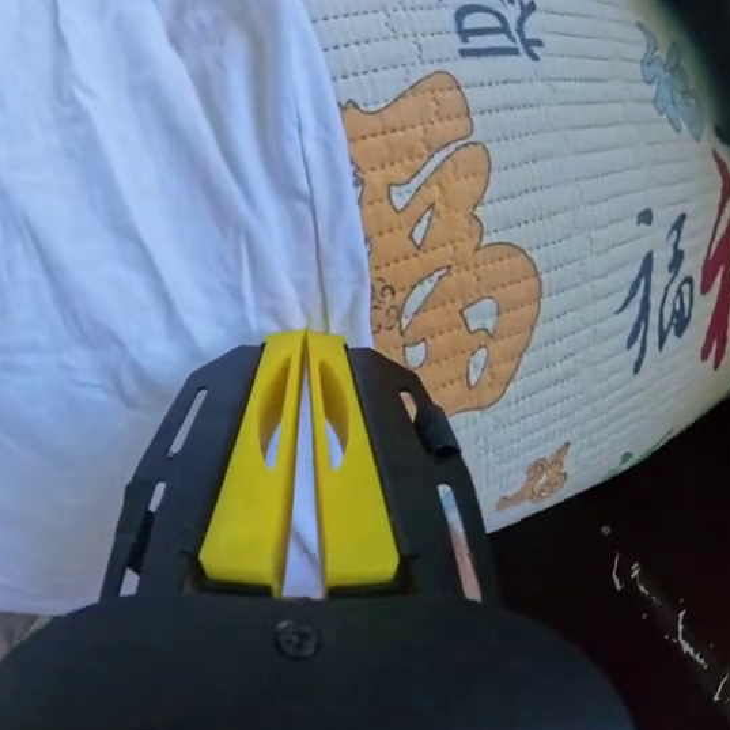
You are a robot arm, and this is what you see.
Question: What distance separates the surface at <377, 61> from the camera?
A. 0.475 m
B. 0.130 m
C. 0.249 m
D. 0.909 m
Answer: B. 0.130 m

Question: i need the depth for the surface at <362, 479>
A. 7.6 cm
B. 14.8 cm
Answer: A. 7.6 cm

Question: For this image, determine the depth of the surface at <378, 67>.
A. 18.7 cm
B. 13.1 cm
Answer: B. 13.1 cm

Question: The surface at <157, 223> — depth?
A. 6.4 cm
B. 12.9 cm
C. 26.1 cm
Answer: B. 12.9 cm

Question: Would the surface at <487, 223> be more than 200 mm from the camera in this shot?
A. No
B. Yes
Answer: A. No

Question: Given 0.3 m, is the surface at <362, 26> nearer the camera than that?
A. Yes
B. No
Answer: A. Yes

